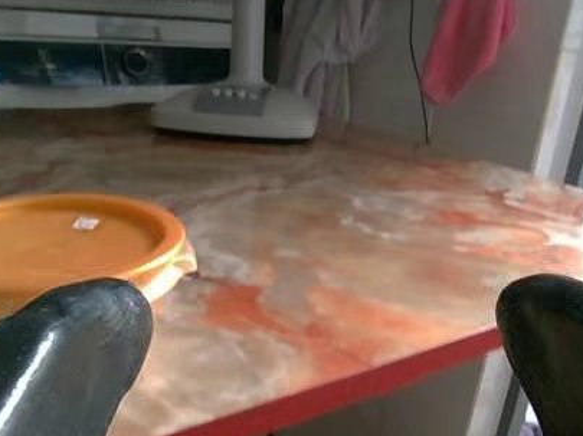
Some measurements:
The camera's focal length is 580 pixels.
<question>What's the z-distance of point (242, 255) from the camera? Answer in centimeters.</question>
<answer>42.7</answer>
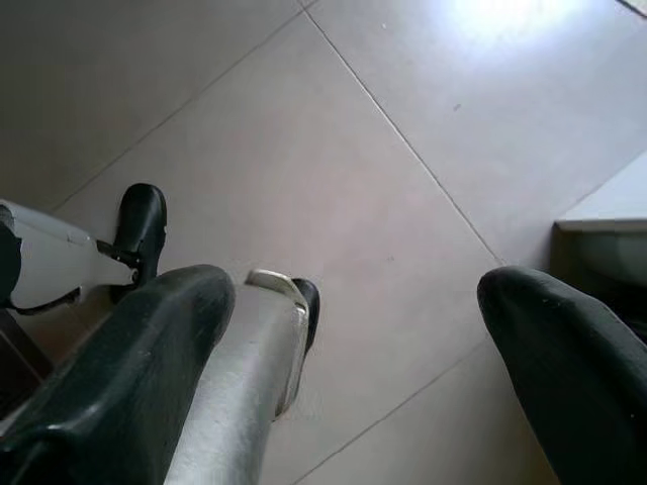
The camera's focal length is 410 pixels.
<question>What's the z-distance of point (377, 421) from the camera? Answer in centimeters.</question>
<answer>63.6</answer>
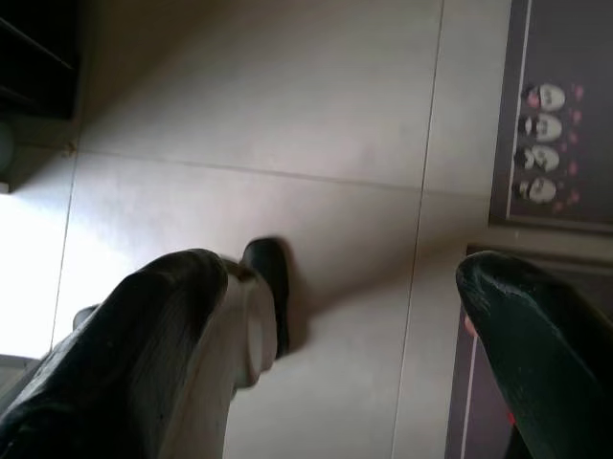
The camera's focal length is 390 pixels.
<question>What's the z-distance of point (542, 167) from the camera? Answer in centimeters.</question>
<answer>60.5</answer>
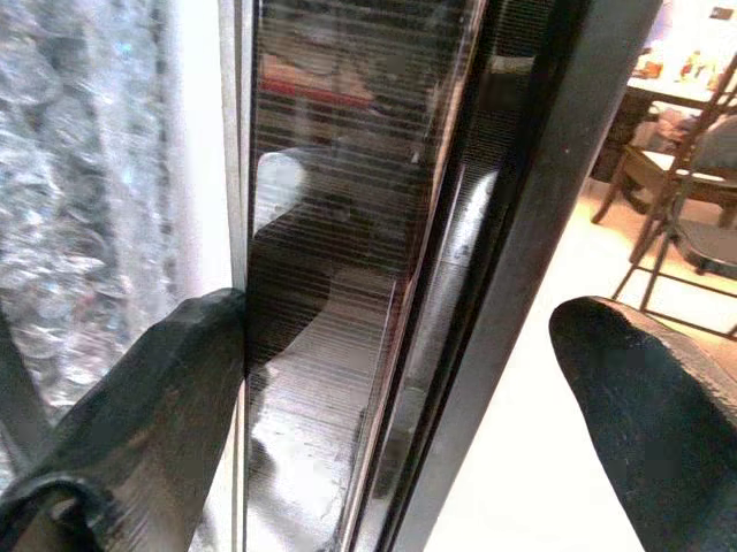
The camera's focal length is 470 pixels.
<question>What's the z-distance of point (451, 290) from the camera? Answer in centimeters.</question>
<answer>8.7</answer>
